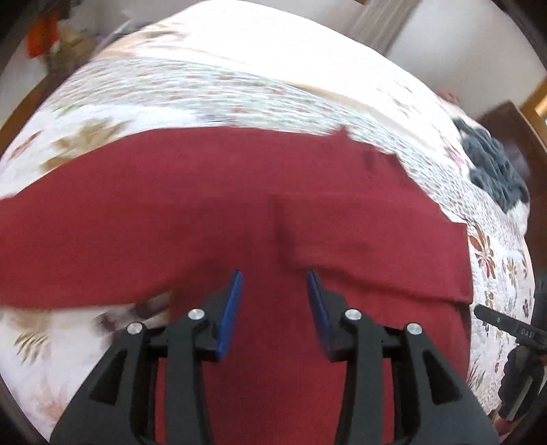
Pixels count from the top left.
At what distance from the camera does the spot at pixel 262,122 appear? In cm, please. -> 26.2 cm.
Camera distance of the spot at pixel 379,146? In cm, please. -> 32.9 cm.
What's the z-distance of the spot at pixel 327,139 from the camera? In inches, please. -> 10.8 in.
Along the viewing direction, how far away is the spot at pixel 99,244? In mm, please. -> 124 mm.
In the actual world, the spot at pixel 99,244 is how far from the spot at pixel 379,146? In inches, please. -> 16.5 in.
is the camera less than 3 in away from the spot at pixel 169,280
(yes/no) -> No.
